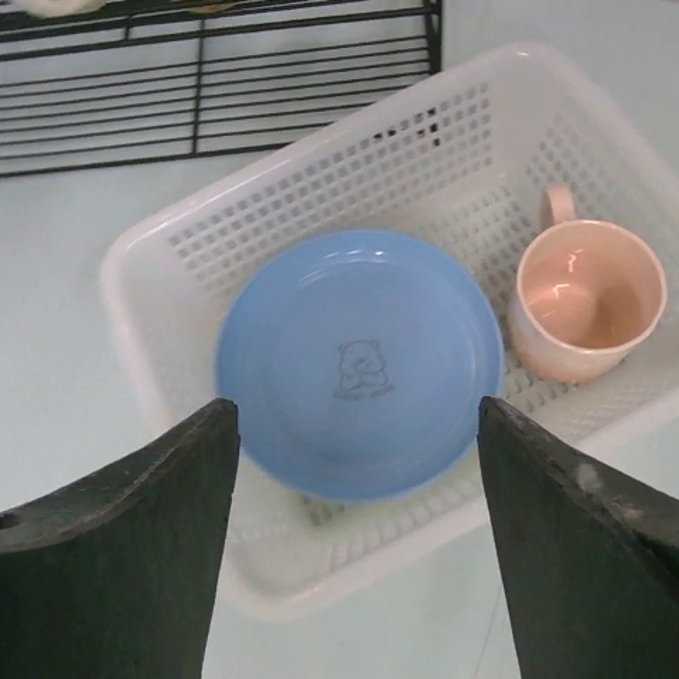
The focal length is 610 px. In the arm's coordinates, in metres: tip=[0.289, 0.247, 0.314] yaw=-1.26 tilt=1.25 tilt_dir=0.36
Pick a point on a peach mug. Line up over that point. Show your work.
Peach mug: pixel (583, 304)
Going straight down, the gripper lands at: (419, 517)
Gap right in the picture ≈ 0.125 m
Gap up in the picture ≈ 0.148 m
Picture right, in the arm's axes = (cos(yaw), sin(yaw)) = (cos(-1.26), sin(-1.26)) = (0.306, -0.952)
Picture up, in the arm's axes = (-sin(yaw), cos(yaw)) = (0.952, 0.306)
Move = gap right · picture right + gap up · picture up = 0.125 · (0.306, -0.952) + 0.148 · (0.952, 0.306) = (0.179, -0.074) m
New position = tip + move = (0.289, 0.247) + (0.179, -0.074) = (0.468, 0.173) m
Length of the move = √(0.179² + (-0.074)²) = 0.194 m
Already lined up (within 0.02 m)? 0.194 ≥ 0.02, so no
